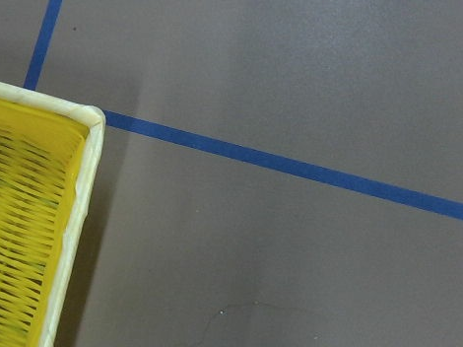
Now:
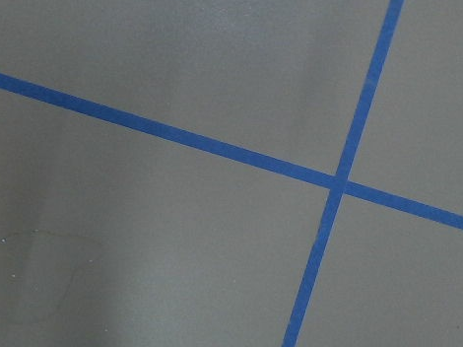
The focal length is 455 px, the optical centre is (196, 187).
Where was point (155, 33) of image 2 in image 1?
[379, 90]
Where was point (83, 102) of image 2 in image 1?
[303, 165]
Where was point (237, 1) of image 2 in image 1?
out of view
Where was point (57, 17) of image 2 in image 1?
[276, 81]
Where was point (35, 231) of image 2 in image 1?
[254, 302]
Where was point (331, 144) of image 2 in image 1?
out of view
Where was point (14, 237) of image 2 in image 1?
[231, 308]
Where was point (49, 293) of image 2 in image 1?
out of view
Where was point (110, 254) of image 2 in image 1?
[335, 331]
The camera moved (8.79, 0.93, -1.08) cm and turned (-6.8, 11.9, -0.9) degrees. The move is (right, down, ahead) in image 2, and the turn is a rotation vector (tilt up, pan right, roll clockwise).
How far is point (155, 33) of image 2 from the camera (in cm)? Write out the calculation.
In image 1: (379, 90)
Lens distortion: small
Corrected for the turn = (379, 90) rotated by (6.8, -11.9, 0.9) degrees = (282, 41)
Shift in x = 282 − 155 = 127 px
Pixels from centre = 282 − 196 = 86 px
Depth = (focal length × move right − pixels from centre × move ahead) / shift = (455 × 8.79 − 86 × (-1.08)) / 127 = (3999.45 − (-92.88)) / 127 = 4092.33 / 127 = 32.2 cm
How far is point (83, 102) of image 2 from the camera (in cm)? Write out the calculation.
In image 1: (303, 165)
Lens distortion: small
Corrected for the turn = (303, 165) rotated by (6.8, -11.9, 0.9) degrees = (208, 112)
Shift in x = 208 − 83 = 125 px
Pixels from centre = 208 − 196 = 12 px
Depth = (focal length × move right − pixels from centre × move ahead) / shift = (455 × 8.79 − 12 × (-1.08)) / 125 = (3999.45 − (-12.96)) / 125 = 4012.41 / 125 = 32.1 cm
